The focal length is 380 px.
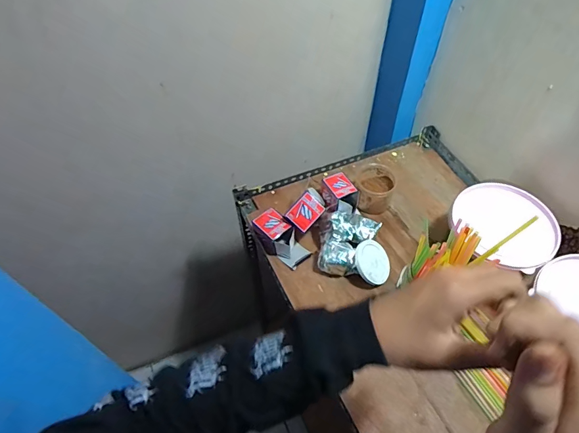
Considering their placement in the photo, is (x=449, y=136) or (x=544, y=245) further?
(x=449, y=136)

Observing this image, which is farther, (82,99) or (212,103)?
(212,103)

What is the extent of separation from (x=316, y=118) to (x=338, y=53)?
0.16m

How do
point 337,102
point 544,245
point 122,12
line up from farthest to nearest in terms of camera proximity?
point 337,102 > point 122,12 > point 544,245

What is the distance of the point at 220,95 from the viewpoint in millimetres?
875

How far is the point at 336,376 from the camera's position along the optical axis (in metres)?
0.33

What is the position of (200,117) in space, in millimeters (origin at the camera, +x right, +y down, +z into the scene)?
(-191, -218, 892)

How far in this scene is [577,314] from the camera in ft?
1.80

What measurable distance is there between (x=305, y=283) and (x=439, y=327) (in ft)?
1.49

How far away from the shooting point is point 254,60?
84.4 cm

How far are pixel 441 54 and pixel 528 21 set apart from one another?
0.730 ft

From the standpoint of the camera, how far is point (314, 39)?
0.84m

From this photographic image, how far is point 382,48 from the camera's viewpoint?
92.8cm

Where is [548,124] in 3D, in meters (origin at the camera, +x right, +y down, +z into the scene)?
(0.461, -0.162, 0.653)

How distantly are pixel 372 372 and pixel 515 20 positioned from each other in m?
0.66

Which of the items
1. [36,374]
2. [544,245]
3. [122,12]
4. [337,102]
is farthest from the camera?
[337,102]

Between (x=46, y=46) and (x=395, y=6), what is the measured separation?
67.0 centimetres

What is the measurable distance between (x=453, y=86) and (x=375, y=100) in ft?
0.72

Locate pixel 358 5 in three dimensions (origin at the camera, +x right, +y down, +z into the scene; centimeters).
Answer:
(14.8, -43.7, 82.1)

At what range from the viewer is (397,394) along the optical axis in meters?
0.59

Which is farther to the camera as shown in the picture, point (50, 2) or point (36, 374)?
point (50, 2)

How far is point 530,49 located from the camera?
2.156ft

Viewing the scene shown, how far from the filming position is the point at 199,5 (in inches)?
29.63
